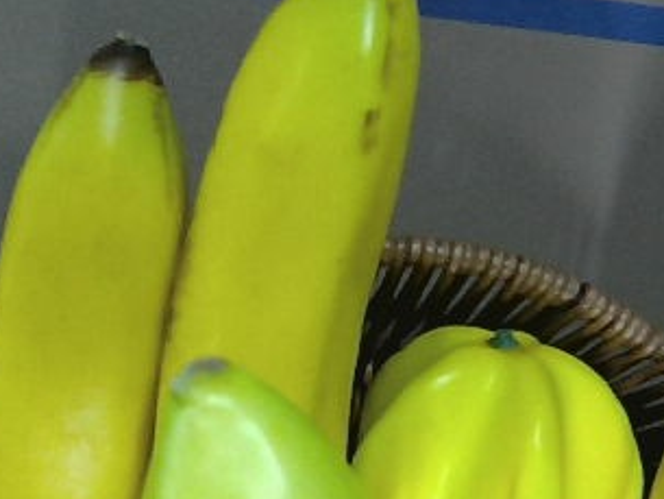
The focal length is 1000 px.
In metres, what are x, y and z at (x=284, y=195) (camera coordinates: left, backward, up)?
(0.009, -0.179, 0.010)

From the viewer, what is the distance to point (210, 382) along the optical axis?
0.404 feet

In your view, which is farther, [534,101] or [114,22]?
[534,101]

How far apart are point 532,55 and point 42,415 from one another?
16.5 cm

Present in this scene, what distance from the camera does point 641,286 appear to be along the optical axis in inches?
11.26

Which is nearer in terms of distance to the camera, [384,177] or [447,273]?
[384,177]

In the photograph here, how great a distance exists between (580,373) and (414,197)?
7.0 centimetres

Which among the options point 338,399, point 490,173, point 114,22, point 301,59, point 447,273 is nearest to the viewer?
point 301,59

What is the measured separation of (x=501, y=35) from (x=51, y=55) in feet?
0.386

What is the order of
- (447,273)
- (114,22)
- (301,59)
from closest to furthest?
(301,59), (447,273), (114,22)

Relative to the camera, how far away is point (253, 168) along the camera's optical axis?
0.179 m

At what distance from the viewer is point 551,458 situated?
0.681ft

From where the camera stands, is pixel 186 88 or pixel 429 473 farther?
pixel 186 88

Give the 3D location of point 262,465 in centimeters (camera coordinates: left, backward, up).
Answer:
(0.8, -12.0, -2.6)

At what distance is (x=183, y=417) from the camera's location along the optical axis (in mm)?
123

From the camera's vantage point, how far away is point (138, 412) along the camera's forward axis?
177mm

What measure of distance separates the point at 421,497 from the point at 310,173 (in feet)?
0.258

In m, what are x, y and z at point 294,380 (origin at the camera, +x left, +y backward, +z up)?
(0.007, -0.186, -0.024)

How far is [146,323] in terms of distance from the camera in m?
0.177

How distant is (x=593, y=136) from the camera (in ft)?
0.917

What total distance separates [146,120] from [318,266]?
40mm

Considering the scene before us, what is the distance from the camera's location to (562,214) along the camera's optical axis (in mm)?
280
